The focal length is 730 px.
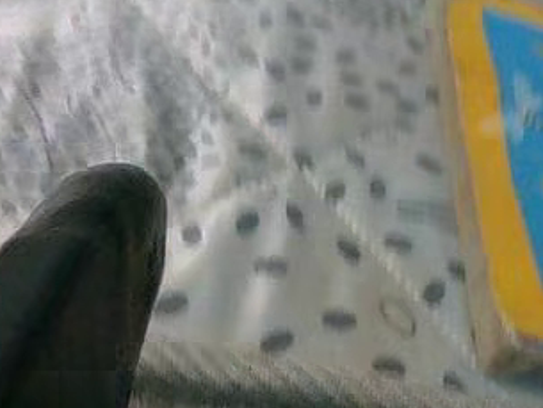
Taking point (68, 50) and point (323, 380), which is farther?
point (68, 50)

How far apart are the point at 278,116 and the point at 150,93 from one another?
0.128 feet

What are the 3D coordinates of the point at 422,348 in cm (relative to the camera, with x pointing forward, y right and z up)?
(17.9, 3.8, -3.6)

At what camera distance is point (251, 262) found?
186 mm

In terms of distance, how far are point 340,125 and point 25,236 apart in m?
0.16

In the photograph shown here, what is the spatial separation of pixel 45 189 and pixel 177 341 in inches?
2.12

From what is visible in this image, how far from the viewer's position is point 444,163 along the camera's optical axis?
0.743 ft

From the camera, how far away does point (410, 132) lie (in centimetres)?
23.3

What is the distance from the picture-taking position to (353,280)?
7.42 inches

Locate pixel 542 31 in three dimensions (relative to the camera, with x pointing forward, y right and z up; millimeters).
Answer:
(285, 111, 71)

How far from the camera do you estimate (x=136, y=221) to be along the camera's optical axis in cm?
9.1

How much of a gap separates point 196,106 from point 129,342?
13.7cm

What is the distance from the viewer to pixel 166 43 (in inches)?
9.35

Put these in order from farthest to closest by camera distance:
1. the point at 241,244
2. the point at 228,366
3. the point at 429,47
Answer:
the point at 429,47 > the point at 241,244 > the point at 228,366

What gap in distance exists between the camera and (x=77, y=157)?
0.20m

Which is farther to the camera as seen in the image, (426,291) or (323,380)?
(426,291)

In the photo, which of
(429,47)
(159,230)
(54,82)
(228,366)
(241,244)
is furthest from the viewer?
(429,47)

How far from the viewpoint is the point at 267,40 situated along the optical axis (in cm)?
25.1

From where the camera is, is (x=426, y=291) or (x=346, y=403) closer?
(x=346, y=403)

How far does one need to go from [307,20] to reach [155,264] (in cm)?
18.0

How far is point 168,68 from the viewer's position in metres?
0.23

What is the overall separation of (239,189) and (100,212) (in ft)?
0.38

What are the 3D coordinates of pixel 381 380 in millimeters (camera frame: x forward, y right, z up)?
(171, 26, -41)
